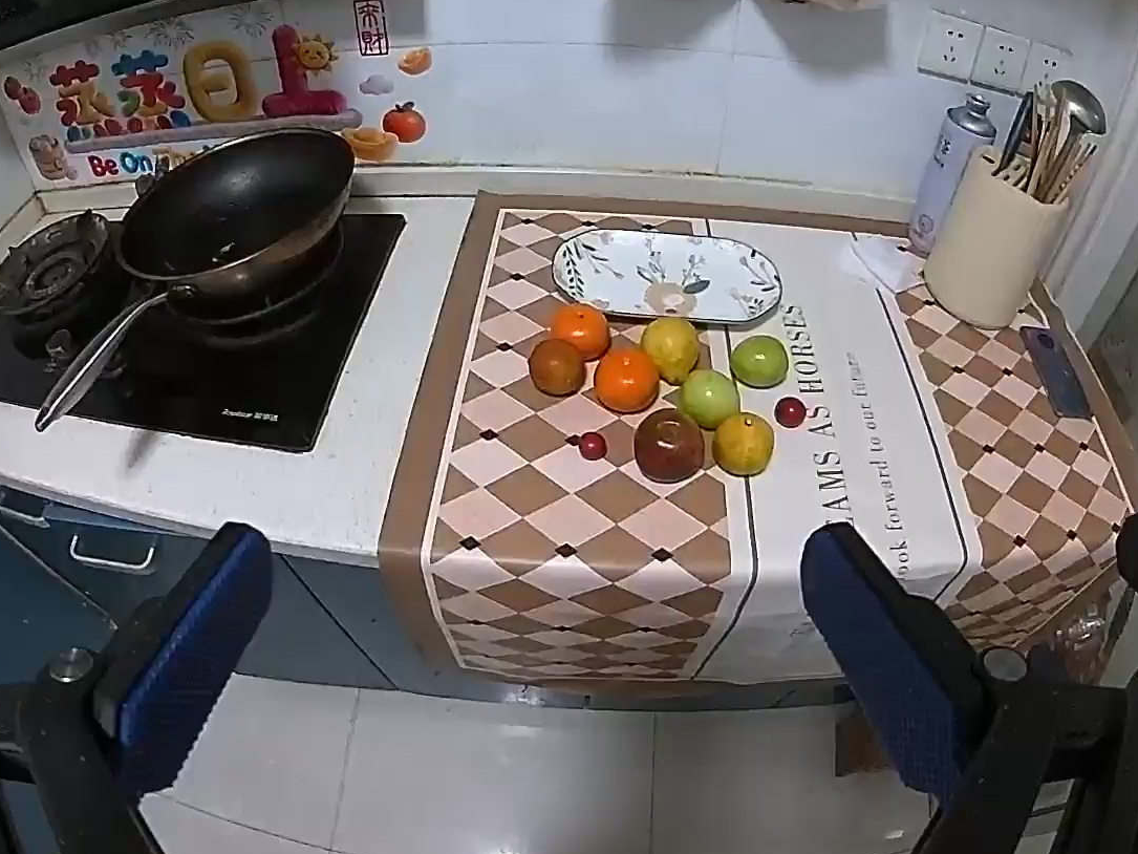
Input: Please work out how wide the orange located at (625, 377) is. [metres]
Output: 0.064 m.
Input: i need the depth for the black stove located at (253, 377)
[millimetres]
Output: 673 mm.
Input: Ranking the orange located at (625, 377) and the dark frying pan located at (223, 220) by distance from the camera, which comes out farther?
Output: The dark frying pan.
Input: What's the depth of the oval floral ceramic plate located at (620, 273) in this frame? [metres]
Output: 0.778 m.
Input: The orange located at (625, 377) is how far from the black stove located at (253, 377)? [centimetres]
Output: 40.7 cm.
